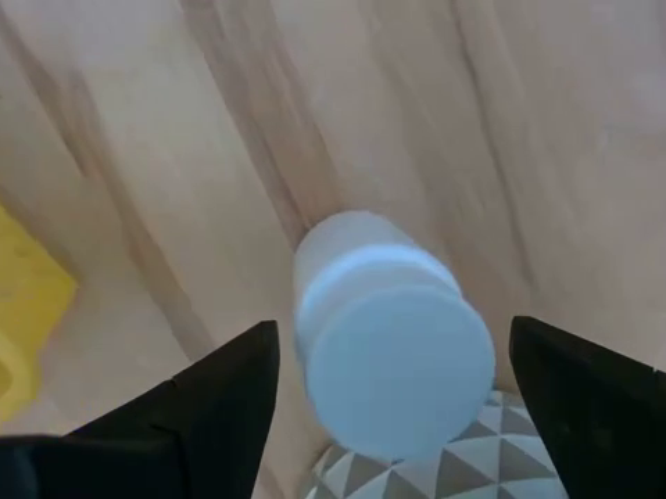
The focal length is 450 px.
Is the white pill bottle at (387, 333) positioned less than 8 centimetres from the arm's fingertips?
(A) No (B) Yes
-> (B)
